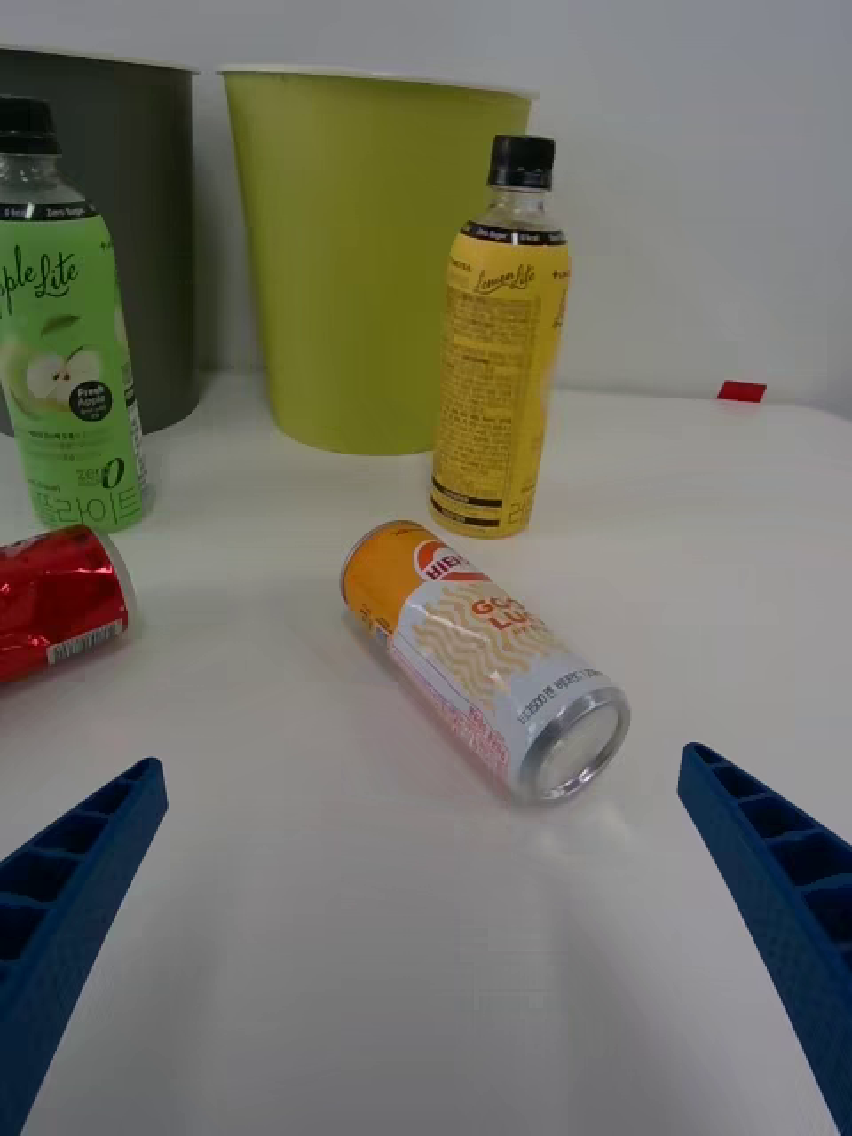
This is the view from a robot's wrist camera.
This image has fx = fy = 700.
- What width must the gripper clear to close on the yellow-orange plastic bottle seen at (501, 347)? Use centimetres.
- 6 centimeters.
- Estimate how far the yellow-orange plastic bottle seen at (501, 347) lies from the red can seen at (54, 604) in the physical scene. Use centimetres.
- 24 centimeters.
- distance from the green plastic bottle seen at (68, 364) to the gray bin seen at (125, 231)? Use centimetres.
- 15 centimeters.
- Camera-wise, the gray bin seen at (125, 231) or the green plastic bottle seen at (68, 364), which is closer?
- The green plastic bottle.
- Order the light green bin seen at (364, 249) and the red can seen at (54, 604) by distance to the camera: which is closest?
- The red can.
